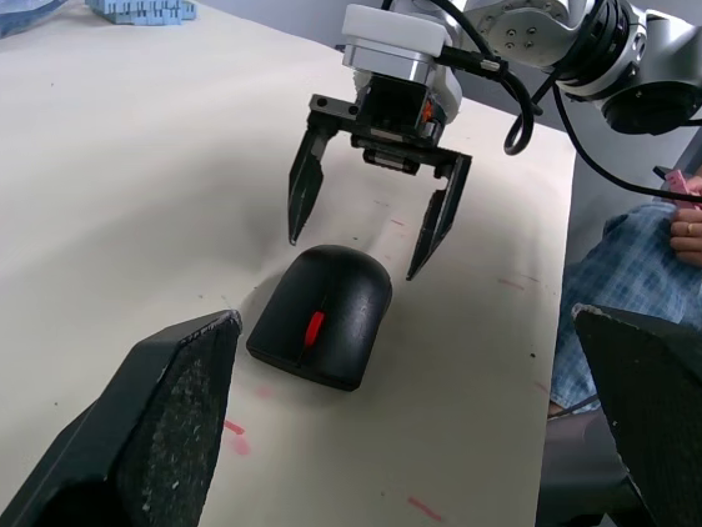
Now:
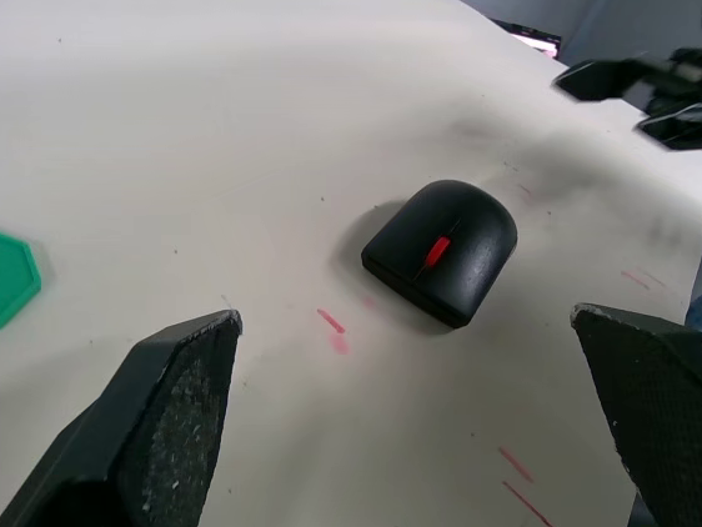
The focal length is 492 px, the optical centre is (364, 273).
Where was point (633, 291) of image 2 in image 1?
[509, 297]
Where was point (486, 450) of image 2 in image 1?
[397, 505]
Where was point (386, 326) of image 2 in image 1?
[284, 410]
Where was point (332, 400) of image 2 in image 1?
[242, 507]
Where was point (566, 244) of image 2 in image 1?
[442, 268]
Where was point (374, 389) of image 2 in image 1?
[281, 480]
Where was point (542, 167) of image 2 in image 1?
[409, 196]
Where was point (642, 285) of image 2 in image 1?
[516, 288]
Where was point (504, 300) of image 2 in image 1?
[392, 345]
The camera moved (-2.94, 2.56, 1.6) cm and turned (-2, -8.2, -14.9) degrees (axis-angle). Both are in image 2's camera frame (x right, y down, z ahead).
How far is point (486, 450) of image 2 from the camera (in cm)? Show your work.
Match in image 1: (397, 505)
Lens distortion: small
With the camera's turn undone = (397, 505) rotated by (2, 8.2, 14.9) degrees = (408, 497)
Shift in x = 408 - 486 = -78 px
Pixels from centre = 408 - 364 = 44 px
Depth = (focal length · move right - pixels from centre · move ahead) / shift = (492 · (-2.94) - 44 · 1.6) / (-78) = (-1446.48 - 70.4) / (-78) = -1516.88 / (-78) = 19.4 cm
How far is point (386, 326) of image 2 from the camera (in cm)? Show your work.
Match in image 1: (284, 410)
Lens distortion: small
With the camera's turn undone = (284, 410) rotated by (2, 8.2, 14.9) degrees = (325, 374)
Shift in x = 325 - 386 = -61 px
Pixels from centre = 325 - 364 = -39 px
Depth = (focal length · move right - pixels from centre · move ahead) / shift = (492 · (-2.94) - (-39) · 1.6) / (-61) = (-1446.48 - (-62.4)) / (-61) = -1384.08 / (-61) = 22.7 cm
